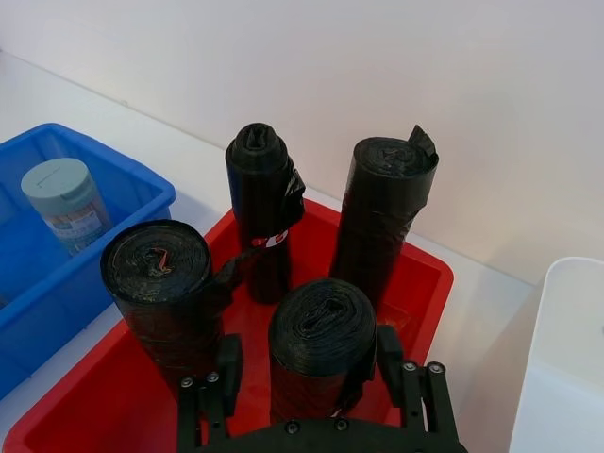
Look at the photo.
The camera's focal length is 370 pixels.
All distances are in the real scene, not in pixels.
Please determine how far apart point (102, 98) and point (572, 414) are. 64.0 centimetres
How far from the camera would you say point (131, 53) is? 44.1 centimetres
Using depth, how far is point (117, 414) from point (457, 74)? 33.6 centimetres
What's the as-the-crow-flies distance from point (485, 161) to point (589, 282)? 11.3 centimetres
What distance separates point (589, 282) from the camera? 23.9 centimetres
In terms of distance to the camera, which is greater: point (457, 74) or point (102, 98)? Point (102, 98)
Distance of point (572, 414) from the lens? 27.9 centimetres
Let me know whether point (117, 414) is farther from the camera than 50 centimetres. Nope
